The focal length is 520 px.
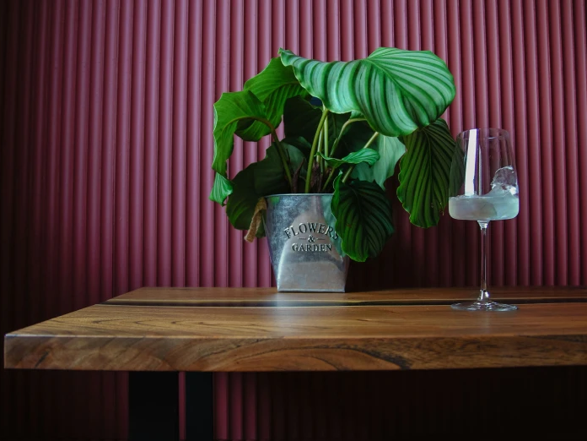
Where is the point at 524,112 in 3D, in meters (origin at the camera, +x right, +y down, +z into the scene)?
(0.53, -0.25, 1.20)

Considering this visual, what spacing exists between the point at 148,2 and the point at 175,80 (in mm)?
192

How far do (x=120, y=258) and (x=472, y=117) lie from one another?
0.86 metres

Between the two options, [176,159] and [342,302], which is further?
[176,159]

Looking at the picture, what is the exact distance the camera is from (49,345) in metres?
0.48

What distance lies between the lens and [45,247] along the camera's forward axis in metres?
1.13

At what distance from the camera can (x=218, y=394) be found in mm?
1115

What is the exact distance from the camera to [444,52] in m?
1.19

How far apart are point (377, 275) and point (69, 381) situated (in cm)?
71

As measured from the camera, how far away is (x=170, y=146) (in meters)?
1.15

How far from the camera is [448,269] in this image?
117 centimetres

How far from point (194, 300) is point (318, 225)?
0.80 feet

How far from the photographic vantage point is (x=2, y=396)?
1.10 m

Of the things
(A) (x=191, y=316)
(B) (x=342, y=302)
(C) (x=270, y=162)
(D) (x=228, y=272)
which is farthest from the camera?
(D) (x=228, y=272)

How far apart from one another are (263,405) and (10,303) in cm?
59

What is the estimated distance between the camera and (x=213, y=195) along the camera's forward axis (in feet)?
3.18

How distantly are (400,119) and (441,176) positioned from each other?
0.91ft

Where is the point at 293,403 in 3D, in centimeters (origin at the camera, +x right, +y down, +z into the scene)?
(0, 39, 111)

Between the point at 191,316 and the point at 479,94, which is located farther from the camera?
the point at 479,94

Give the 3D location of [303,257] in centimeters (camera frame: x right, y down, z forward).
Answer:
(2, 6, 90)

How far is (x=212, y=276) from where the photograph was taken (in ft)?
3.73

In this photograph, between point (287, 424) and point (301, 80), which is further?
point (287, 424)

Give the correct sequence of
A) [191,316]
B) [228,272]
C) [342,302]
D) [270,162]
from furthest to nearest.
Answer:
[228,272]
[270,162]
[342,302]
[191,316]
